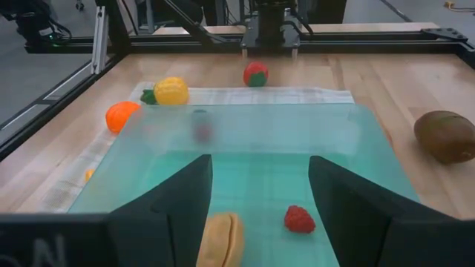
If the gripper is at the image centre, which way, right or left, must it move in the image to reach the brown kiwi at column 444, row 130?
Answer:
right
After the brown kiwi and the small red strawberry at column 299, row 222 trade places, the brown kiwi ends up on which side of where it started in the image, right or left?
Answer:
left
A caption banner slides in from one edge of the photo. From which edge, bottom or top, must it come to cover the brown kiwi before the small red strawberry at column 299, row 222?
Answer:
top
